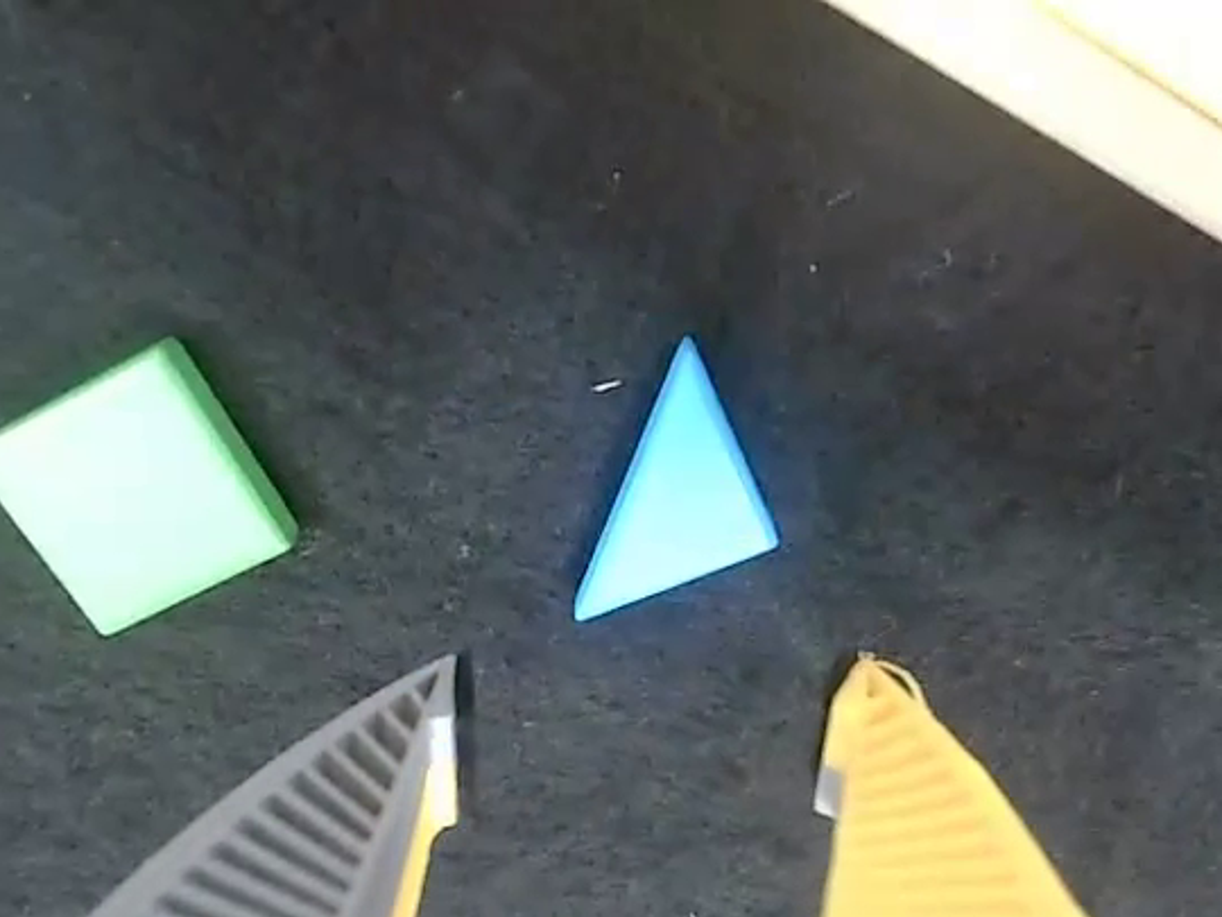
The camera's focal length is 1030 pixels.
the green square width (real) ... 37 millimeters.
distance between the light blue triangle at x=677, y=490 and the green square at x=132, y=485 ... 83 millimeters.
estimated depth of the light blue triangle ... 157 millimeters.
